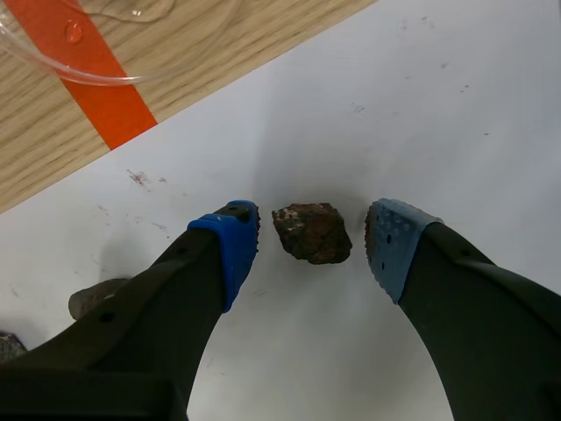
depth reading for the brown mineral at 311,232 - 114 millimetres.
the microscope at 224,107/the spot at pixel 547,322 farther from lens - Can't see any microscope.
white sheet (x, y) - 421,105
